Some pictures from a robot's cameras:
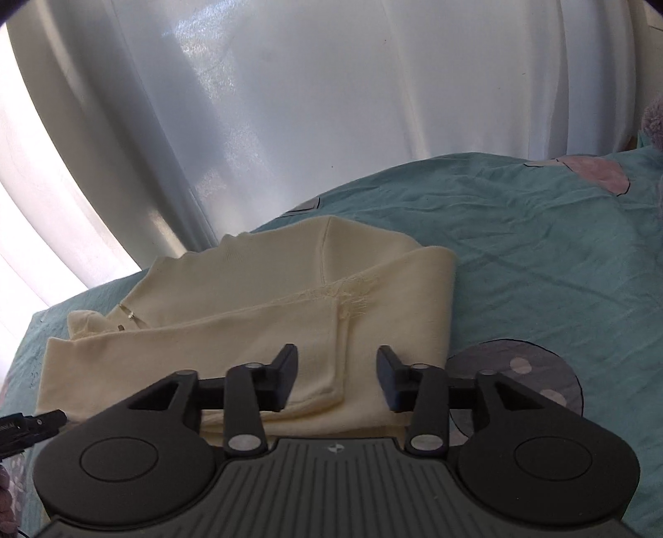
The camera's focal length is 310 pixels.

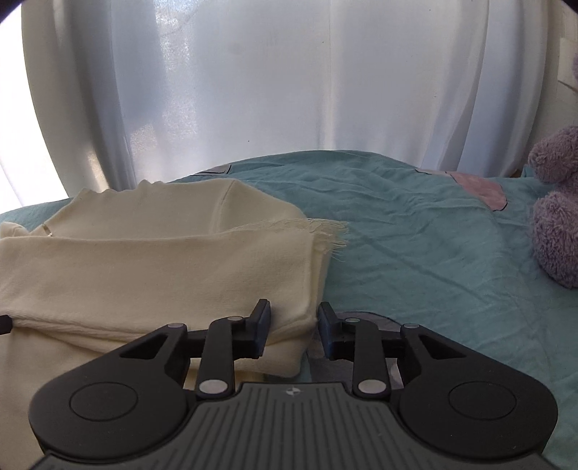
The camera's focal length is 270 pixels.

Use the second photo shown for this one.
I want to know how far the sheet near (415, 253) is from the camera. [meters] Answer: 0.21 m.
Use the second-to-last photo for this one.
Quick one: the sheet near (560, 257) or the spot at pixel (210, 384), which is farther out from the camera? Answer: The sheet near (560, 257).
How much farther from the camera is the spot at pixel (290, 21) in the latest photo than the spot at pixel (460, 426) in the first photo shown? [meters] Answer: 0.14 m.
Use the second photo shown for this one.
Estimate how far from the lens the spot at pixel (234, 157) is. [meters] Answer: 0.42 m.
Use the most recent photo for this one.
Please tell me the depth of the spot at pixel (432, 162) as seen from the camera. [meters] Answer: 0.44 m.
